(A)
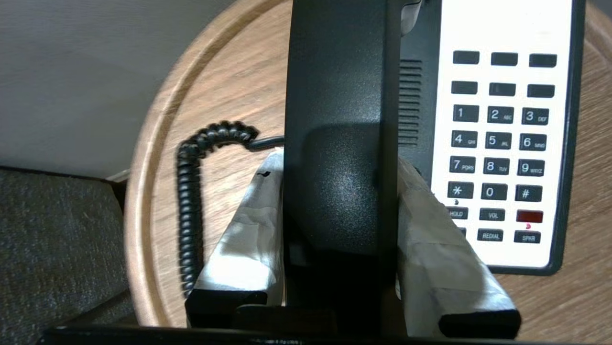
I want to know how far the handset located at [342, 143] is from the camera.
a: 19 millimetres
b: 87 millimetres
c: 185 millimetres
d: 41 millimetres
b
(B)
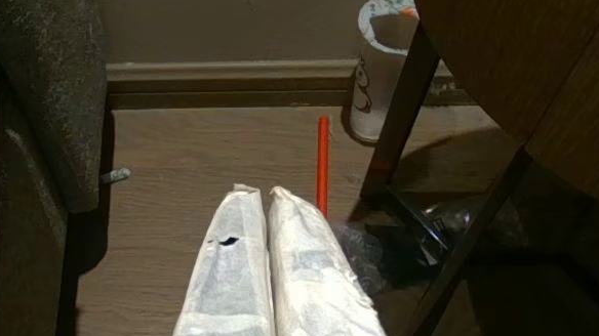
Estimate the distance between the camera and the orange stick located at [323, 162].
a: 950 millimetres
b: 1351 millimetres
a
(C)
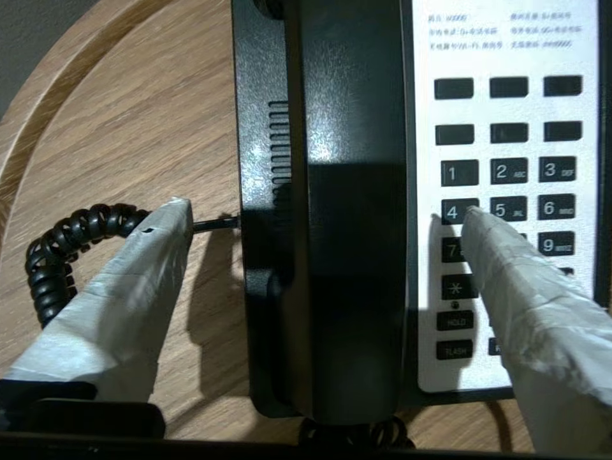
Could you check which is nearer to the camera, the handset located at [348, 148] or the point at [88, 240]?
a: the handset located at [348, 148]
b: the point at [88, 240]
a
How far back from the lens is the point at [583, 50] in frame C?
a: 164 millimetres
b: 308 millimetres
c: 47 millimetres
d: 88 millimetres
a
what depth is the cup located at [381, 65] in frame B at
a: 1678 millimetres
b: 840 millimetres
b
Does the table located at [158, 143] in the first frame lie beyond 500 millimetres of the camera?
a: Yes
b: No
b
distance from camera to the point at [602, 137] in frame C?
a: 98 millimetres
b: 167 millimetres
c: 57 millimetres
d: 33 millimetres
b
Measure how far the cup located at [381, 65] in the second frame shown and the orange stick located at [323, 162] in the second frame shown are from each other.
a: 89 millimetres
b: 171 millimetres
b
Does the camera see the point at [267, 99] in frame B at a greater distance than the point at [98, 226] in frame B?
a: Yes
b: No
a
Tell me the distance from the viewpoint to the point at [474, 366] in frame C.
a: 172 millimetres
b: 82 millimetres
a
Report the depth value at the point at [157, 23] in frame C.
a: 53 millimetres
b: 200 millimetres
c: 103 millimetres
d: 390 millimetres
b
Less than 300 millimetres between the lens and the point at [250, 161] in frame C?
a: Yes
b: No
a
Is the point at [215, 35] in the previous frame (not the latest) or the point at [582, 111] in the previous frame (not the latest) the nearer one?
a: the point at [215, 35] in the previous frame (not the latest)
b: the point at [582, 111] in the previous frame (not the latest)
b
